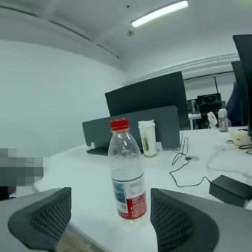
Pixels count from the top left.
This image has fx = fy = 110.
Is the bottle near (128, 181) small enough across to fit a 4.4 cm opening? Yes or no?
no

